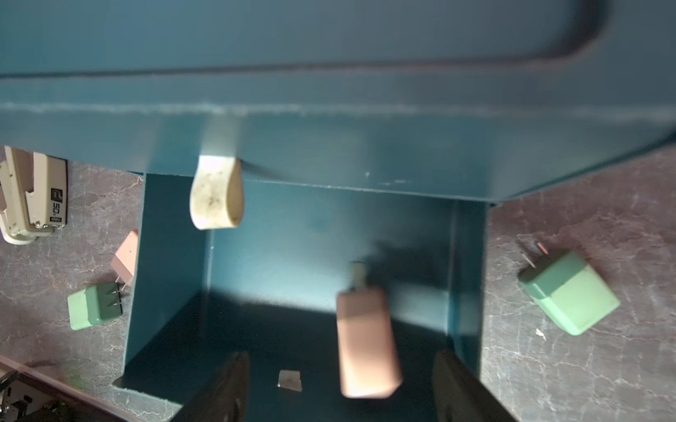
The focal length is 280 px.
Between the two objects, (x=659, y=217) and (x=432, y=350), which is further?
(x=659, y=217)

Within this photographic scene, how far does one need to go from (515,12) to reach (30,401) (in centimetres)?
55.4

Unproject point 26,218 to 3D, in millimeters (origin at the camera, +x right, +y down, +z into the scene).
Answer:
(-387, 9, 340)

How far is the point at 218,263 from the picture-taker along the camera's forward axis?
208mm

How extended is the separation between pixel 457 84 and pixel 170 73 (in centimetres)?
4.6

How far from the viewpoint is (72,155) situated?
112 millimetres

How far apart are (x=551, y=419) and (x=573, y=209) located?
15.6 cm

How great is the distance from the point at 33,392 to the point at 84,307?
14.4 centimetres

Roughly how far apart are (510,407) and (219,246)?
0.862 ft

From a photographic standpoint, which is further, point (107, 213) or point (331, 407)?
point (107, 213)

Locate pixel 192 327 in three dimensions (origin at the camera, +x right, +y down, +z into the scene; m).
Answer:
(-0.105, 0.079, 0.197)

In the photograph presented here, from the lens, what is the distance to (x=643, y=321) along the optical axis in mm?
208

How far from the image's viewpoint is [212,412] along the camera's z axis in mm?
70

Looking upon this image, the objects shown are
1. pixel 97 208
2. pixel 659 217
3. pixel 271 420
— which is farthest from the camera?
pixel 97 208

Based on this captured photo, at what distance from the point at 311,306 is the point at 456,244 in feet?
0.332

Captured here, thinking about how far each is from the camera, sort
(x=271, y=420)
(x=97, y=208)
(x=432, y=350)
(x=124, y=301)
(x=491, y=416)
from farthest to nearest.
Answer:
(x=97, y=208) > (x=124, y=301) > (x=432, y=350) > (x=271, y=420) > (x=491, y=416)

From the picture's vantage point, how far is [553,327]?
0.221m

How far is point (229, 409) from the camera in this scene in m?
0.081

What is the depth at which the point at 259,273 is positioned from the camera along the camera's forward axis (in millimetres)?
200

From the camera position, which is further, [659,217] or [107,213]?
[107,213]

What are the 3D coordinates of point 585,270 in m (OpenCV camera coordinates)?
(0.177, 0.040, 0.197)

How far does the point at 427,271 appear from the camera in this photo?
17.3cm

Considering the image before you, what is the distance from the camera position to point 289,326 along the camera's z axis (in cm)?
19.0
